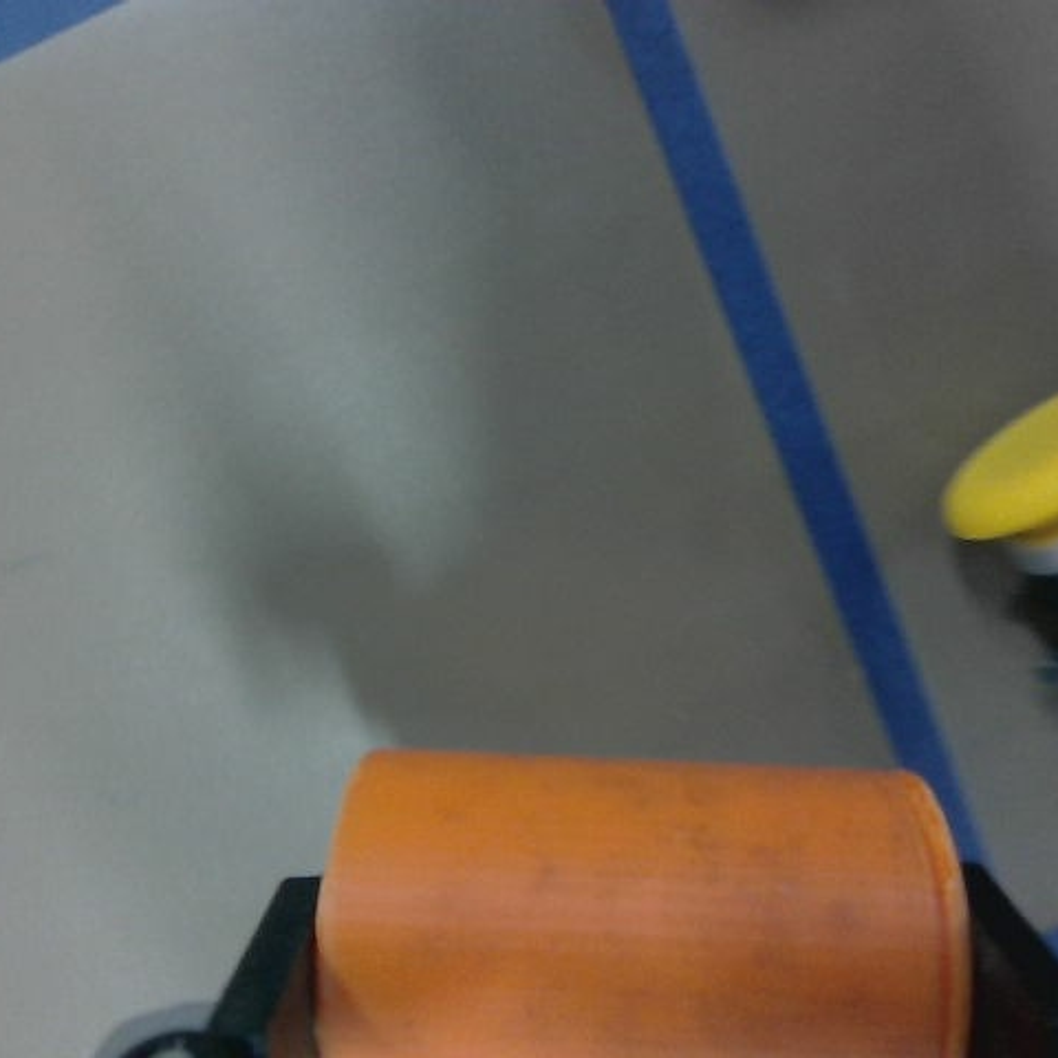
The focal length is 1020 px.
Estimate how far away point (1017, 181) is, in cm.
18.1
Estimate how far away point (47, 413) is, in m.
0.189
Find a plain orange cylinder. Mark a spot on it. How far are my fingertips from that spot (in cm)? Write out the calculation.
Where the fingertips would meet: at (620, 899), depth ~ 16.0 cm
Plain orange cylinder: at (635, 907), depth ~ 13.1 cm
Forward = object depth - fingertip depth = 13.1 - 16.0 = -2.9 cm
Right of the fingertips ~ 0.0 cm
Down from the fingertips ~ -1.0 cm
Distance = sqrt(forward**2 + right**2 + down**2) = sqrt((-2.9)**2 + 0.0**2 + (-1.0)**2) = 3.1 cm
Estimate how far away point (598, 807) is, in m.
0.140
